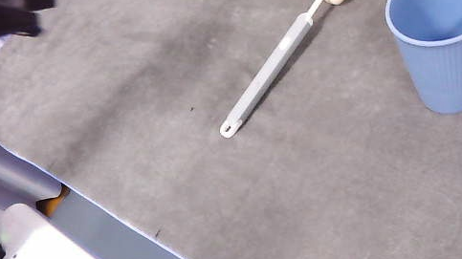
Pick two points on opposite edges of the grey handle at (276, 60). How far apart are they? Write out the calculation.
Actual size ~ 16.5 cm
Edges: (223, 136), (308, 16)
Size in the image = sqrt((308 - 223)**2 + (136 - 16)**2) = 147 px
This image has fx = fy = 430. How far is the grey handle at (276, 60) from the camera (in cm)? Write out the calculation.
Depth = focal length * actual size / size in the image = 430 * 16.5 / 147 = 48.3 cm
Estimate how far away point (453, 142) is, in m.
0.373
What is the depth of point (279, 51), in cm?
48.0
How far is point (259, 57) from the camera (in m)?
0.508
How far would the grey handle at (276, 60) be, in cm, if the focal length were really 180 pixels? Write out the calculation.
Depth = focal length * actual size / size in the image = 180 * 16.5 / 147 = 20.2 cm
